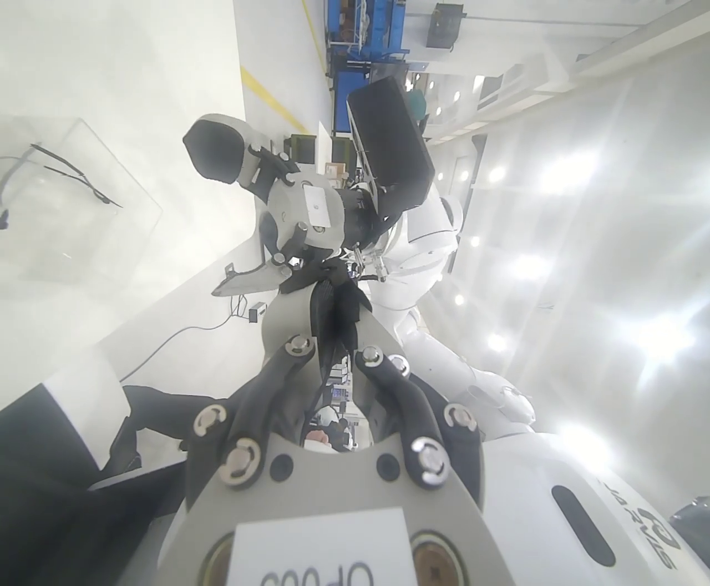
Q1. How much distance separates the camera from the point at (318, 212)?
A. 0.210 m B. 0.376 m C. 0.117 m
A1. A.

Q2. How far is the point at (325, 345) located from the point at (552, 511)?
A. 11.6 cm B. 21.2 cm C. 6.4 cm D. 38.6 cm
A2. D.

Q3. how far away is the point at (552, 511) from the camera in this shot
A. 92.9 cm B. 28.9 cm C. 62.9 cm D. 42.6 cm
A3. B.

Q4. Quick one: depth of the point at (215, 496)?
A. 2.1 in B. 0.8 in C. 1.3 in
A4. A.

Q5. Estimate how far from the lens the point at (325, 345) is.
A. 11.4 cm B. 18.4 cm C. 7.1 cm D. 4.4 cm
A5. A.

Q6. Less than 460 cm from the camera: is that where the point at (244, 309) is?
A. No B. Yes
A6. B.

